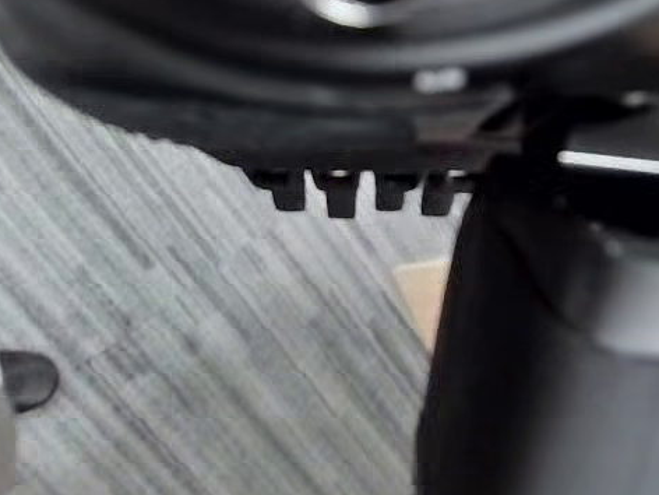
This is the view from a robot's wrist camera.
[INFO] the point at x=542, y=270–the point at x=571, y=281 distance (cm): 0.3
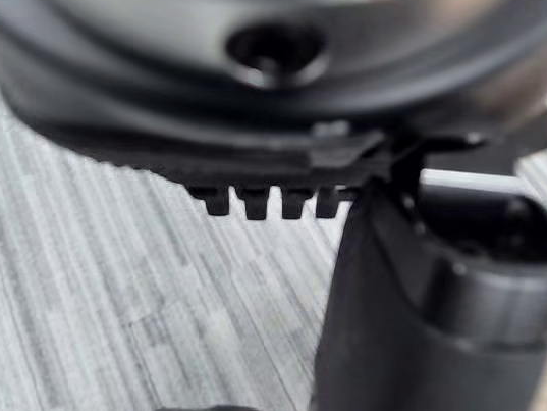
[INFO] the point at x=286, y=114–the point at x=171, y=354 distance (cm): 53.3
